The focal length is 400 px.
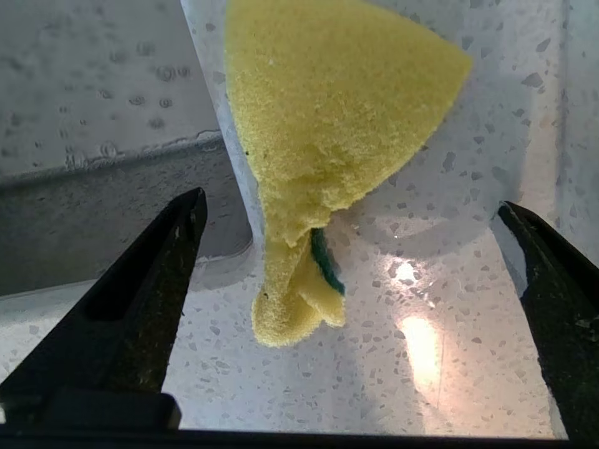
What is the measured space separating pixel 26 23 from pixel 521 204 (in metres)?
0.39

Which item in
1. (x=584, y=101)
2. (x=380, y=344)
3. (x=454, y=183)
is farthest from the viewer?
(x=380, y=344)

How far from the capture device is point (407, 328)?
0.518ft

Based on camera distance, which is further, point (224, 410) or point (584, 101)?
point (224, 410)

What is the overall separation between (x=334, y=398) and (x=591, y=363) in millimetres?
119

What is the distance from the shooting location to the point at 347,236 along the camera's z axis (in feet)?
0.47

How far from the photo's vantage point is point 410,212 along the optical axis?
0.454ft

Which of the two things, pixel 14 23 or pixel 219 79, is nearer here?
pixel 219 79

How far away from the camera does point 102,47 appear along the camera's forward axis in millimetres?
333

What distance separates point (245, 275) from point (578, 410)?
0.11 meters

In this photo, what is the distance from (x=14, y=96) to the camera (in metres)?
0.35

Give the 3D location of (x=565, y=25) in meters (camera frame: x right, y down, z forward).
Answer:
(0.077, -0.057, 0.111)

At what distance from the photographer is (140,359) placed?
78 mm

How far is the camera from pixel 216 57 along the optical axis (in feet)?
0.39

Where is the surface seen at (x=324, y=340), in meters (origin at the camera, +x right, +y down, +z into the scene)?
(0.010, 0.047, 0.162)

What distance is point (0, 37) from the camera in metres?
0.33

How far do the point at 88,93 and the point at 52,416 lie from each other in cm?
35.1

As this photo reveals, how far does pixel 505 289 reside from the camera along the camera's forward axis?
0.489ft

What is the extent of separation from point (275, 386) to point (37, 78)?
33.2 cm

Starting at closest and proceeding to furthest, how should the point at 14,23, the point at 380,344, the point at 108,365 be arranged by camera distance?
the point at 108,365 → the point at 380,344 → the point at 14,23

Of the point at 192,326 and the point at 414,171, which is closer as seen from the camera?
the point at 414,171

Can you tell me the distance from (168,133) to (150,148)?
0.02 metres

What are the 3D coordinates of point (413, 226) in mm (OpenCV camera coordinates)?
(41, 1, 141)
